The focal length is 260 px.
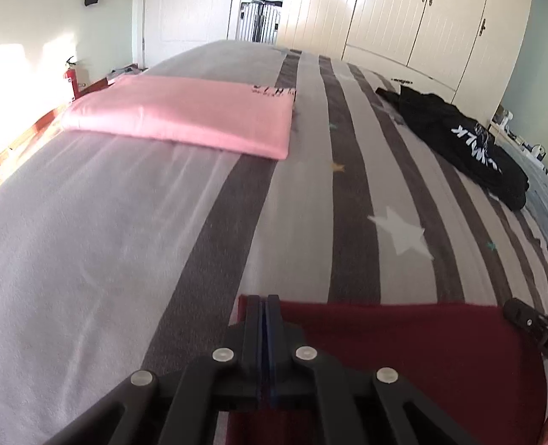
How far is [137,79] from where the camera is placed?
0.338 metres

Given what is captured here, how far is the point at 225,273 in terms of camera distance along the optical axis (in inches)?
6.64

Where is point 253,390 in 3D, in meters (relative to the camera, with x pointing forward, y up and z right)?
(0.062, -0.047, -0.005)

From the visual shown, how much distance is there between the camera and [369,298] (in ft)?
0.563

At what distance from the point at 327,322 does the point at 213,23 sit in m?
2.210

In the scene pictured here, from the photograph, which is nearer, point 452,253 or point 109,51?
point 452,253

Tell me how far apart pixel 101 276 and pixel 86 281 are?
0.012 meters

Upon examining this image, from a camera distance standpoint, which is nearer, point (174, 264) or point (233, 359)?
point (233, 359)

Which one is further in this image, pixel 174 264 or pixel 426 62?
pixel 426 62

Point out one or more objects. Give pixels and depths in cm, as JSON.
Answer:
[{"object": "dark red garment", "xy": [416, 350], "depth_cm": 13.4}, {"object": "folded pink garment", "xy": [183, 112], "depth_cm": 26.2}, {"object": "striped bed", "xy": [55, 252], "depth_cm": 14.7}]

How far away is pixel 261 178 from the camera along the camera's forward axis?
24.3 cm

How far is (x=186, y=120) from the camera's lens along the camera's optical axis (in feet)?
0.838

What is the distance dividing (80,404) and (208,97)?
1.136 feet

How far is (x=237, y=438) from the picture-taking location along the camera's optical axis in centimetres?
9.5

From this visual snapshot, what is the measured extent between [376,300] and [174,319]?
13.7 centimetres

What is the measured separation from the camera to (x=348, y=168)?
0.282 metres

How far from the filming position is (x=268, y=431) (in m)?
0.100

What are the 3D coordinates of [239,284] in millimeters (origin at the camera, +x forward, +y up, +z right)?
(165, -40, -23)
